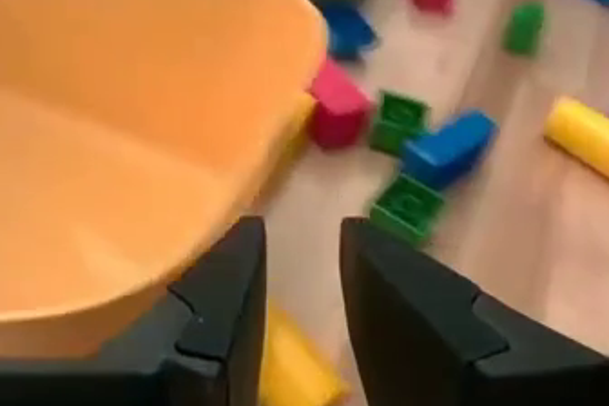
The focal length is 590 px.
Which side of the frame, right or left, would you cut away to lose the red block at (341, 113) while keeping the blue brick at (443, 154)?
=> left
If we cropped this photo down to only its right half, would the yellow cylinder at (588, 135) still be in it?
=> yes
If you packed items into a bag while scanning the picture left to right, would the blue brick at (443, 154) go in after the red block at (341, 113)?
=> yes
